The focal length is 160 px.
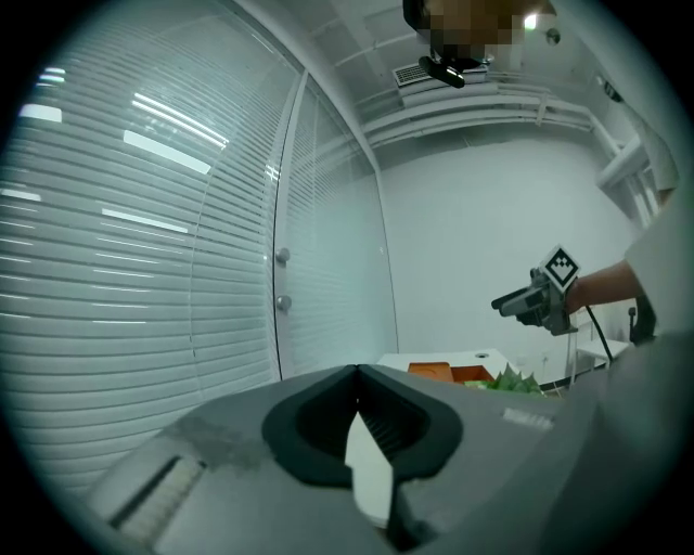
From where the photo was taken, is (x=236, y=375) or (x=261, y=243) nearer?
(x=236, y=375)

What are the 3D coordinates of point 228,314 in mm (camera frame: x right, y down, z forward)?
(-212, 68, 248)

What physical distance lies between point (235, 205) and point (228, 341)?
26.3 cm

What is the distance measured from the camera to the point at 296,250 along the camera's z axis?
428 millimetres

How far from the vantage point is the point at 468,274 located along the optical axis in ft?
3.184

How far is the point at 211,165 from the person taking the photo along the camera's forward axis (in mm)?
222

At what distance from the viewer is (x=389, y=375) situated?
0.083m

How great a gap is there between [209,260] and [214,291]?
0.053m

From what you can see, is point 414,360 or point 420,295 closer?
point 414,360

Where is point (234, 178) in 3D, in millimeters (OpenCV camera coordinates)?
(-237, -207, 272)

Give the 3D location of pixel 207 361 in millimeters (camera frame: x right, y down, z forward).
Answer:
(-226, 137, 198)

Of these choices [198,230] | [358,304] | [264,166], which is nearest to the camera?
[198,230]

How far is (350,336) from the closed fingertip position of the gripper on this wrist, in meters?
0.525

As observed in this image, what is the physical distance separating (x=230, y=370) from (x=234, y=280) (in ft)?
0.537

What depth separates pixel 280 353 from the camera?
1.086 feet

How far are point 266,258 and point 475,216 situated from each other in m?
1.369

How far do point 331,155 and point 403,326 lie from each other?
3.721 ft

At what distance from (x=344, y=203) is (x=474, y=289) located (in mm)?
992

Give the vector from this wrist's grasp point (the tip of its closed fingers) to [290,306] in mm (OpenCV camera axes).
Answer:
(-138, 13, 241)

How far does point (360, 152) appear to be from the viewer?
42.99 inches

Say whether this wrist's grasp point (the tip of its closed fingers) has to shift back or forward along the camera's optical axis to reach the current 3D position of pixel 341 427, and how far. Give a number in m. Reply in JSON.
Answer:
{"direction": "back", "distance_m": 0.033}

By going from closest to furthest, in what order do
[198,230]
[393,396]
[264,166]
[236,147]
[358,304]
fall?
1. [393,396]
2. [198,230]
3. [236,147]
4. [264,166]
5. [358,304]

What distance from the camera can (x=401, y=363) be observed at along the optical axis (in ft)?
2.402

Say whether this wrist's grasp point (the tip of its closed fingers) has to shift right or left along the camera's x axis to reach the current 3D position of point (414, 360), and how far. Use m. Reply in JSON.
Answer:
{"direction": "right", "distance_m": 0.338}

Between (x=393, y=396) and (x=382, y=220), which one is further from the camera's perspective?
(x=382, y=220)

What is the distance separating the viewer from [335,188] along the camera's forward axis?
2.188ft

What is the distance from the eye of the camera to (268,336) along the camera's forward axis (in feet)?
1.029
